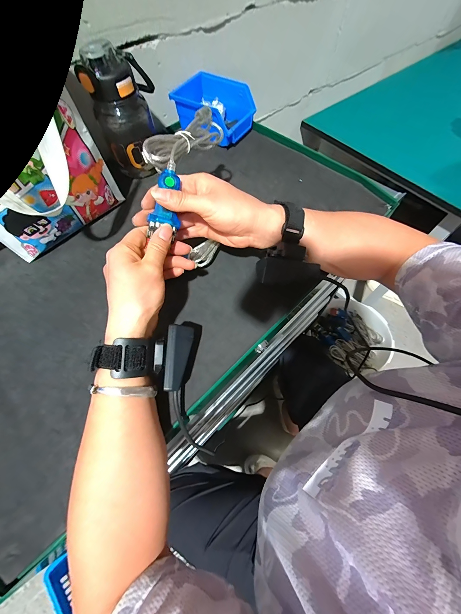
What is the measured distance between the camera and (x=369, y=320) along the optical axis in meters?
0.925

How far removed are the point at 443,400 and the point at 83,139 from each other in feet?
1.666

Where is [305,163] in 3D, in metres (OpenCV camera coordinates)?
(0.142, -0.274, 0.461)

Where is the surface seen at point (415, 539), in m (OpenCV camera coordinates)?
(0.114, 0.143, 0.148)

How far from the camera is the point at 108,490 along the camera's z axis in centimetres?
19.3

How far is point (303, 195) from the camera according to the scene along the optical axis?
0.430 metres

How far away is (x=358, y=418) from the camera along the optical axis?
26.6 centimetres

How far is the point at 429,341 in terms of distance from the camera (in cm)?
28.6

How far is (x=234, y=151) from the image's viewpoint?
49.4 cm

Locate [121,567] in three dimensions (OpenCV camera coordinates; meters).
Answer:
(-0.082, 0.196, 0.182)

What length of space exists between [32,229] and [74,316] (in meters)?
0.140

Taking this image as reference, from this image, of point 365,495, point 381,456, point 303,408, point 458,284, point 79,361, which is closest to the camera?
point 365,495

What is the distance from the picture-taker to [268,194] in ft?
1.440

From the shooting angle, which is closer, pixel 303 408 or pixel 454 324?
pixel 454 324

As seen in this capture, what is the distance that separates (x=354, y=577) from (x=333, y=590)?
18 millimetres

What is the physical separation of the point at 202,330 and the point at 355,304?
81.4 cm

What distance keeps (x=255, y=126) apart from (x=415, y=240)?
40.9 cm

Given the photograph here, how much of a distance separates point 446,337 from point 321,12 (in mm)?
812

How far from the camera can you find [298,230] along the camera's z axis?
280 mm

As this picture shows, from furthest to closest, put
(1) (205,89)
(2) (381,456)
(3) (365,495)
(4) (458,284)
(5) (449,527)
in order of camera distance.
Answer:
(1) (205,89) > (4) (458,284) > (2) (381,456) > (3) (365,495) > (5) (449,527)

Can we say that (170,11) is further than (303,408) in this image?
No

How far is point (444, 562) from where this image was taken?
0.131 metres
